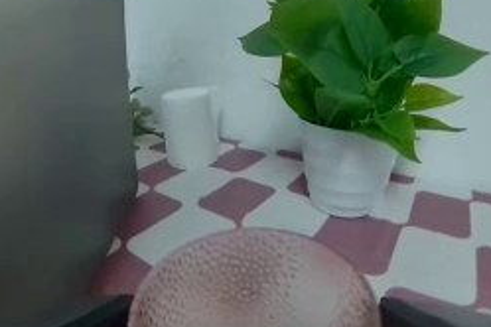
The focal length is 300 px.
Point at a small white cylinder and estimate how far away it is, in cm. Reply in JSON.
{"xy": [192, 123], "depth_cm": 39.8}
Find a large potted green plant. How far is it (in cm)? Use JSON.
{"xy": [351, 48], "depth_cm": 22.0}
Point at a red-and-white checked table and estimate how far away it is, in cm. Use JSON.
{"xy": [448, 245], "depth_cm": 23.2}
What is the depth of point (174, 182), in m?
0.38
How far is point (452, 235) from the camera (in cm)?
24.4
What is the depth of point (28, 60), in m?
0.13
